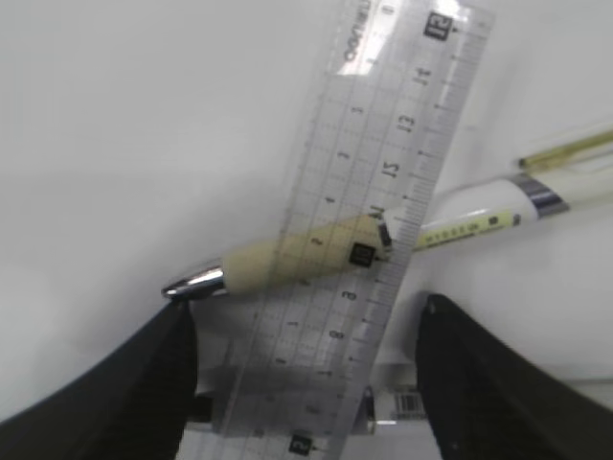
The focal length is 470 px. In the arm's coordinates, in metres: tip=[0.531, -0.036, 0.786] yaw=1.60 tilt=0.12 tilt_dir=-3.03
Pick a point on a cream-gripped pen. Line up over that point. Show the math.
Cream-gripped pen: pixel (287, 262)
Going straight down, the gripper lands at: (304, 310)
Gap right in the image ≈ -0.004 m
Gap up in the image ≈ 0.018 m
Image right, in the arm's axes = (cos(yaw), sin(yaw)) = (cos(1.60), sin(1.60)) = (-0.029, 1.000)
Image up, in the arm's axes = (-sin(yaw), cos(yaw)) = (-1.000, -0.029)
Move = gap right * image right + gap up * image up = -0.004 * (-0.029, 1.000) + 0.018 * (-1.000, -0.029) = (-0.018, -0.005) m
Goal = tip + move = (0.531, -0.036) + (-0.018, -0.005) = (0.513, -0.041) m
Length of the move = sqrt((-0.018)^2 + (-0.005)^2) = 0.019 m
Lined up to begin with (within 0.02 m)? 0.019 < 0.02, so yes
